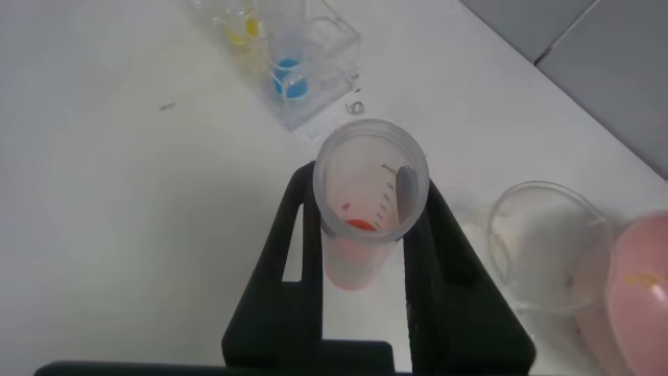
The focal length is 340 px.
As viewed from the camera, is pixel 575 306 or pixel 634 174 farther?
pixel 634 174

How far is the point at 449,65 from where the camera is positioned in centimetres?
36.8

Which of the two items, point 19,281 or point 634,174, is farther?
point 634,174

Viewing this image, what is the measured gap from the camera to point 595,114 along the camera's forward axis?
0.35 meters

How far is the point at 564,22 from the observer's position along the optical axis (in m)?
0.32

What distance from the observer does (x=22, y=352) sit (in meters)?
0.26

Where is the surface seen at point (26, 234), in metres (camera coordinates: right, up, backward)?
(-0.263, -0.037, -0.289)

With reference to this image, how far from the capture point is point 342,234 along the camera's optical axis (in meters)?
0.10

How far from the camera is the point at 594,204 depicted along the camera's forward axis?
12.85 inches

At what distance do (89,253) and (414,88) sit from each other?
34.3 centimetres

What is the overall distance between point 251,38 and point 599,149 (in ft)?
1.20

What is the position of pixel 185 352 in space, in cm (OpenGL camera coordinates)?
(-11.6, -12.8, -26.7)

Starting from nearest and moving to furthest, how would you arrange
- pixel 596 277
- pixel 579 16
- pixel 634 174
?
1. pixel 596 277
2. pixel 579 16
3. pixel 634 174

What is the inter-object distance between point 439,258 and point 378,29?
1.160ft

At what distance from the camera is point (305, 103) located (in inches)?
13.01

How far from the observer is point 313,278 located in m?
0.08

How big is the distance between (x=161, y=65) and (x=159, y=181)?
12.9 centimetres
